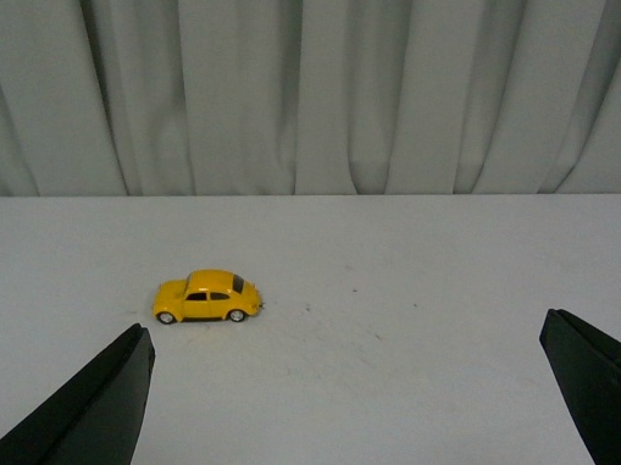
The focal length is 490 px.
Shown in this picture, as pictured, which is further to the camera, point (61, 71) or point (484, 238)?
point (484, 238)

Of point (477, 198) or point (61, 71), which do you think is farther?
point (477, 198)

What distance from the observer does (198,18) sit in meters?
0.52

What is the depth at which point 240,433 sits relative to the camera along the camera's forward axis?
371 millimetres

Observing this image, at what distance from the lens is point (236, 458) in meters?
0.35

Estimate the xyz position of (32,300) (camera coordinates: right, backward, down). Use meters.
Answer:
(-0.297, -0.504, 0.073)

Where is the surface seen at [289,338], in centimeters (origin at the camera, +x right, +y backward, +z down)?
(-2.0, -45.9, 9.9)

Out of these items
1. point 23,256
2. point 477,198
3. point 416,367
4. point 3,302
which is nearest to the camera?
point 416,367

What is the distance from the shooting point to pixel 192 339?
17.97 inches

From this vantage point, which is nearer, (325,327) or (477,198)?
(325,327)

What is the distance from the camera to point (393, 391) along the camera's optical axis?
410mm

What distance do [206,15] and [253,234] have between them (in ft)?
0.88

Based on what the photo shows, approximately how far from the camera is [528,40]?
1.815 ft

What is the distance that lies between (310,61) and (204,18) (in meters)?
0.13

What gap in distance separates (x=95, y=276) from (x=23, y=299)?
0.08 m

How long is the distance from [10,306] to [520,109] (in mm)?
626

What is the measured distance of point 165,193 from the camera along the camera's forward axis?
0.68 metres

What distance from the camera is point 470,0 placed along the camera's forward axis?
20.73 inches

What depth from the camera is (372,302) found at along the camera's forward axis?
509 millimetres

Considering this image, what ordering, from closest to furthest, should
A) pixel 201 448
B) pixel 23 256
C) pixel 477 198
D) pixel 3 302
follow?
pixel 201 448 < pixel 3 302 < pixel 23 256 < pixel 477 198

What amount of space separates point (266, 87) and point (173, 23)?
0.420 ft

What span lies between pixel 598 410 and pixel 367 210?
603 mm

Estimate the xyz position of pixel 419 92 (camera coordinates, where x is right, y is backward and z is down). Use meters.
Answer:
(0.130, -0.583, -0.168)
